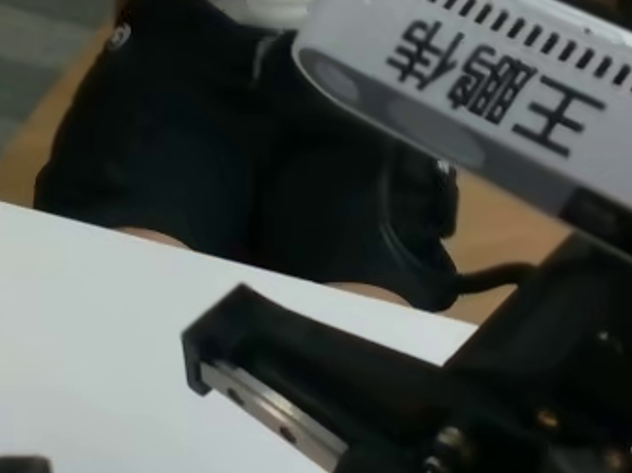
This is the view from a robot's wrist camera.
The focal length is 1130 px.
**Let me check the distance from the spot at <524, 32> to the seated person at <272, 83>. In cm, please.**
82.8 cm

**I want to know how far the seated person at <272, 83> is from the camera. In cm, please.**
97.8 cm

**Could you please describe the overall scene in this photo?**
A wrist or hand-held camera looks down past dark gripper hardware at a plain white surface. Beyond its edge, part of a person in dark clothing can be seen, apparently seated, with a tan floor behind. A pale device with black Chinese characters on it reaches in from the upper right.

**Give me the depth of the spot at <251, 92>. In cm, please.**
98.1 cm

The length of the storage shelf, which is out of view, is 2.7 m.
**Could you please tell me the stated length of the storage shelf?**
2.7 m

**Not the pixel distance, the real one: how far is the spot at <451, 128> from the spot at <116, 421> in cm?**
35.8 cm

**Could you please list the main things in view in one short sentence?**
In view are a white surface, dark gripper parts, a pale device with black characters, a black cable, and part of a person in dark clothing.

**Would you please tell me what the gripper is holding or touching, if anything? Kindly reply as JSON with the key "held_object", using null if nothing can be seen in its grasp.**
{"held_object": null}

